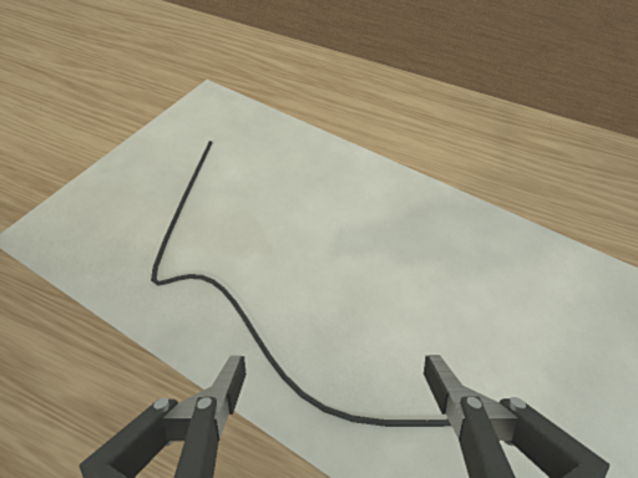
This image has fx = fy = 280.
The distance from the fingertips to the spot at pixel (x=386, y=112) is 31.4 cm.
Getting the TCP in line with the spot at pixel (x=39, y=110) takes 31.6 cm to the left and 13.7 cm up.
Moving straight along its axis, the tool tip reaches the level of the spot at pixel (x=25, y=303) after 8.1 cm.
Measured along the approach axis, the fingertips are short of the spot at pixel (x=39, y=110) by 22.8 cm.
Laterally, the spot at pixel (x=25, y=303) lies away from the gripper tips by 22.8 cm to the left.
